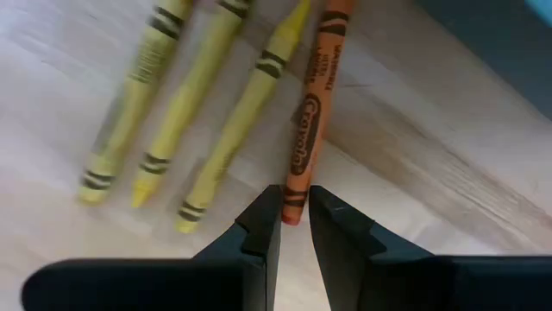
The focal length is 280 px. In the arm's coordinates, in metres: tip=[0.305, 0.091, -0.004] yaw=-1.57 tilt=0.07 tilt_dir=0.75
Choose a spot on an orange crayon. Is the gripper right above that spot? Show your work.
Orange crayon: pixel (308, 129)
Where the gripper would land: (300, 201)
Gap right in the picture ≈ 0.002 m
Gap up in the picture ≈ 0.029 m
Picture right, in the arm's axes = (cos(yaw), sin(yaw)) = (cos(-1.57), sin(-1.57)) = (0.001, -1.000)
Picture up, in the arm's axes = (-sin(yaw), cos(yaw)) = (1.000, 0.001)
Move = gap right × picture right + gap up × picture up = 0.002 × (0.001, -1.000) + 0.029 × (1.000, 0.001) = (0.029, -0.002) m
New position = tip + move = (0.305, 0.091) + (0.029, -0.002) = (0.334, 0.089) m
Distance to move = √(0.029² + (-0.002)²) = 0.029 m
Lined up (within 0.02 m)? 0.029 ≥ 0.02, so no
